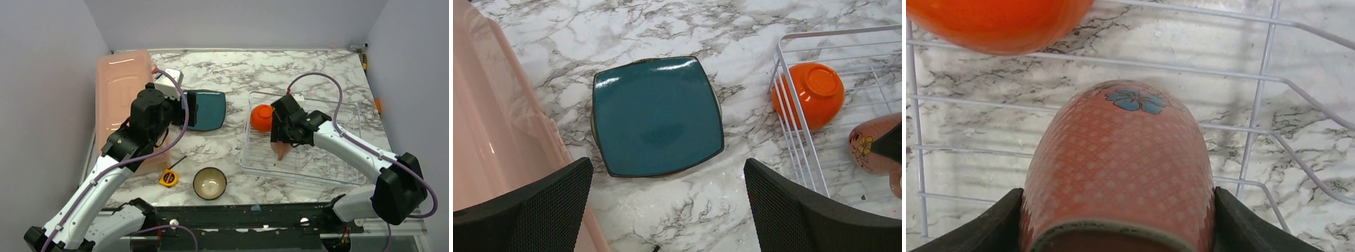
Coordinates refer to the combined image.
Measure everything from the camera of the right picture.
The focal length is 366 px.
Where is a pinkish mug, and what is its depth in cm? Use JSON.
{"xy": [1118, 196], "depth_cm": 9.9}
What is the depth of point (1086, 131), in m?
0.121
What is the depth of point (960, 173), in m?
0.240
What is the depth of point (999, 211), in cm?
11.8
